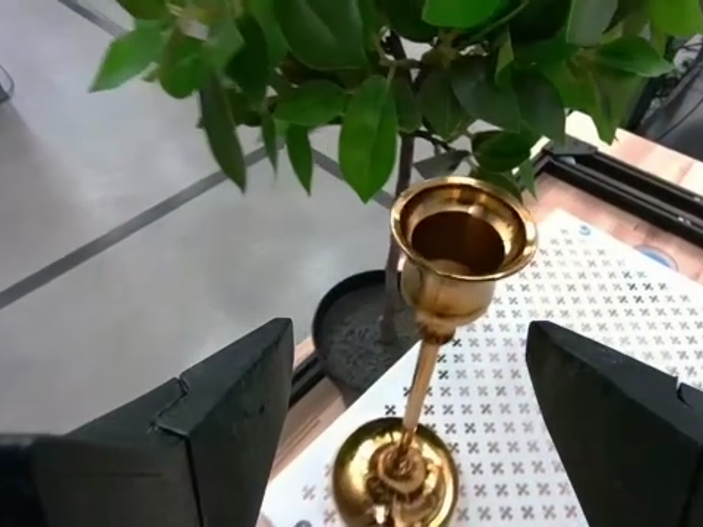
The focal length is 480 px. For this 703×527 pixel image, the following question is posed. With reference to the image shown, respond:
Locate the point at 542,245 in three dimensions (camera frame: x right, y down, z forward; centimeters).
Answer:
(15.9, -1.5, 38.7)

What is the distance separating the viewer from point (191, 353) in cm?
159.6

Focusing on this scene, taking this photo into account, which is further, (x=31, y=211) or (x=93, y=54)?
(x=93, y=54)

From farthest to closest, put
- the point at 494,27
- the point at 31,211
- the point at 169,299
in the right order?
the point at 31,211, the point at 169,299, the point at 494,27

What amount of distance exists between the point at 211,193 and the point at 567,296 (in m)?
2.04

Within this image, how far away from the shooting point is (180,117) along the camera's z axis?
8.555 ft

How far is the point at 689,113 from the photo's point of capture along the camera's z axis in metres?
2.51

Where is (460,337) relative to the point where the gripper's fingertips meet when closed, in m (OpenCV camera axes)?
(0.061, 0.031, 0.216)

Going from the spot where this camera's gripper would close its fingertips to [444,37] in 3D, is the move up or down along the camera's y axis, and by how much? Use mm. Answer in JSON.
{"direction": "up", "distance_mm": 104}

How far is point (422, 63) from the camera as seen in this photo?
187 millimetres

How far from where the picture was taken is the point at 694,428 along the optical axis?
0.196 ft

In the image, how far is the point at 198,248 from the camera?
1953 mm

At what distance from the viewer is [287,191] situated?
221.4 centimetres

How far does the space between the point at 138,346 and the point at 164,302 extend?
197 mm

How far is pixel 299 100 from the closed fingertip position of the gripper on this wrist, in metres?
0.13

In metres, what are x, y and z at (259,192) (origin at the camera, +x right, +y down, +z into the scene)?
(-0.417, -0.326, 2.206)

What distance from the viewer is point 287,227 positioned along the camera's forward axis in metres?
2.04

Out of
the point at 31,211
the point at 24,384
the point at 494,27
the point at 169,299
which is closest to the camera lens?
the point at 494,27

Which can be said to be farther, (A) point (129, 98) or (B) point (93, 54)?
(B) point (93, 54)

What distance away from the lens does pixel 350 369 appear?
0.38 m

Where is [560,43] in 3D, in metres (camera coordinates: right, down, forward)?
(0.081, -0.085, 0.180)

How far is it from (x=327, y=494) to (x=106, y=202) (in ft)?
7.20

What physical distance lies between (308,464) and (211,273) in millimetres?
1675

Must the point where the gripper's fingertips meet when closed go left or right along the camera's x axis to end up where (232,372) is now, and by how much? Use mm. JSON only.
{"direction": "left", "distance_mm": 34}

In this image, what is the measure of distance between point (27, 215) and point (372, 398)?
2.27m

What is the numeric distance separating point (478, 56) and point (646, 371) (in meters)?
0.14
